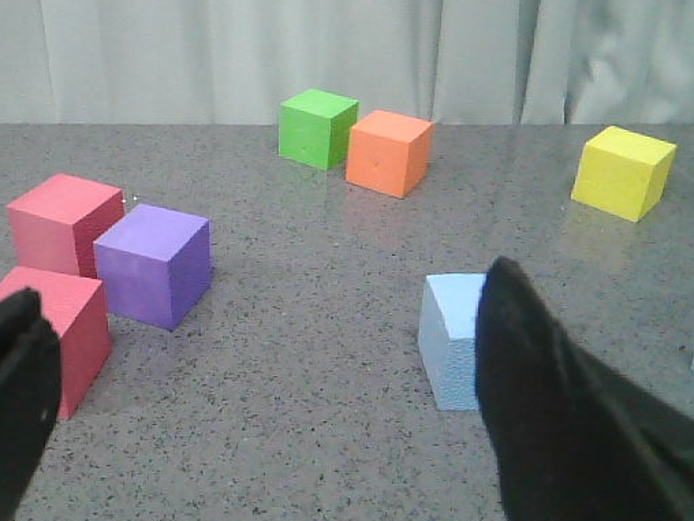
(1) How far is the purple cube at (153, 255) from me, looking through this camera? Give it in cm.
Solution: 45.3 centimetres or so.
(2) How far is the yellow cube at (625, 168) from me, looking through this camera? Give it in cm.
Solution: 60.7 centimetres or so.
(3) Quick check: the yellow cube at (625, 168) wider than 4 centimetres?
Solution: yes
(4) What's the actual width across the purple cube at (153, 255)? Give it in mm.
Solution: Approximately 89 millimetres.
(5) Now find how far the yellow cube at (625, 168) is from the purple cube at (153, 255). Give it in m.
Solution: Straight line: 0.428 metres.
